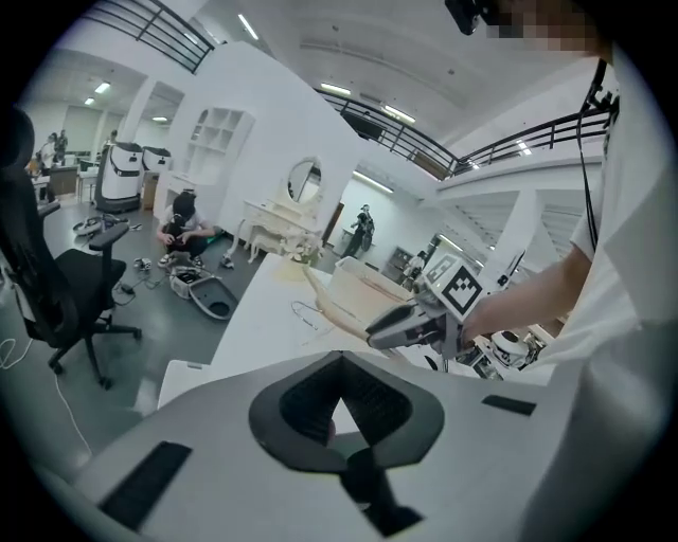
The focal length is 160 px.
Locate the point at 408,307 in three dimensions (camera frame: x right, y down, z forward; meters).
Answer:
(0.127, 0.062, 0.272)

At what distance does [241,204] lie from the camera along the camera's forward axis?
211.9 cm

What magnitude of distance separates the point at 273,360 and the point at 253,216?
191.0 centimetres

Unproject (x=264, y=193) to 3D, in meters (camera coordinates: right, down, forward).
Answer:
(-1.063, -1.154, 2.046)

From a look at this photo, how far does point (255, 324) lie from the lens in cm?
37.1

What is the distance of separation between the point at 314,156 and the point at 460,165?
346.9 cm

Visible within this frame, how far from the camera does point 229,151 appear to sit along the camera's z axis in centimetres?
168.1

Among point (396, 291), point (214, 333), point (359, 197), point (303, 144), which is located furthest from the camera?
point (359, 197)

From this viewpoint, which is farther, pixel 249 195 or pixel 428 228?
pixel 428 228

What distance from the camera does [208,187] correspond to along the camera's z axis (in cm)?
170.7

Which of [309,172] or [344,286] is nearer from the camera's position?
[344,286]

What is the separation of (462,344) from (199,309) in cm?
157.0

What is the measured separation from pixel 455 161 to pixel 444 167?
0.41 metres

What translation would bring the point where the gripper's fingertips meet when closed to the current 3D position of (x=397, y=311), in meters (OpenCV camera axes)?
(0.102, 0.019, 0.172)

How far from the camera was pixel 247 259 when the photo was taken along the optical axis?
2.02m

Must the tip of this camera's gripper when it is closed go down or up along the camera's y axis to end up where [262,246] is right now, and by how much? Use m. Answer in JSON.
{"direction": "up", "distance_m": 0.415}

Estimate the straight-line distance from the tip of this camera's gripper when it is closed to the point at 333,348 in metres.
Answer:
0.35

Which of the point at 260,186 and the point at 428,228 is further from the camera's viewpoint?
the point at 428,228

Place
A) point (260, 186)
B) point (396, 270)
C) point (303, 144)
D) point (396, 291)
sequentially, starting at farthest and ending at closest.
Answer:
point (396, 270) → point (260, 186) → point (303, 144) → point (396, 291)

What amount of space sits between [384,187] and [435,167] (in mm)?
1438

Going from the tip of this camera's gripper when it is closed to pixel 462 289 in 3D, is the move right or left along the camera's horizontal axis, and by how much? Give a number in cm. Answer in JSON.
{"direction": "right", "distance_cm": 16.4}

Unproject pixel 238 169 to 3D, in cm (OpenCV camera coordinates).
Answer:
(-149.8, -156.3, 194.1)

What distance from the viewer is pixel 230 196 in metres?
2.08

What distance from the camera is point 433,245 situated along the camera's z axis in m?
4.53

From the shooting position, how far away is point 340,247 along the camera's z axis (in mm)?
4740

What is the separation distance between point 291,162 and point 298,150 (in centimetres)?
18.5

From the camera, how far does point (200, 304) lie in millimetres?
1007
